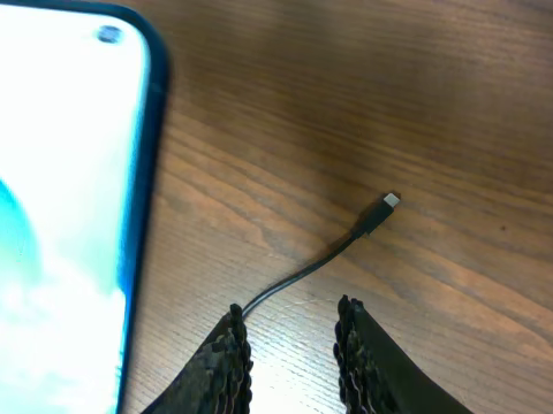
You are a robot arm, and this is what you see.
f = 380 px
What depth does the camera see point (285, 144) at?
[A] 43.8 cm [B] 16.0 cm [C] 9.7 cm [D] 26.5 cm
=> D
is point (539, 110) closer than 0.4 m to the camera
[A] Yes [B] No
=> A
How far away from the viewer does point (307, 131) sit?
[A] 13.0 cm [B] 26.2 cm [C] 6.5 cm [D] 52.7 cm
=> B
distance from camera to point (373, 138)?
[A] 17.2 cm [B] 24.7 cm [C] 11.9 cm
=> B
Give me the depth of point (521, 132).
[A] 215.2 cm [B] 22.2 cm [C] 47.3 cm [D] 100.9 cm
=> B
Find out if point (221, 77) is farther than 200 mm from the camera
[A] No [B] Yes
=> B
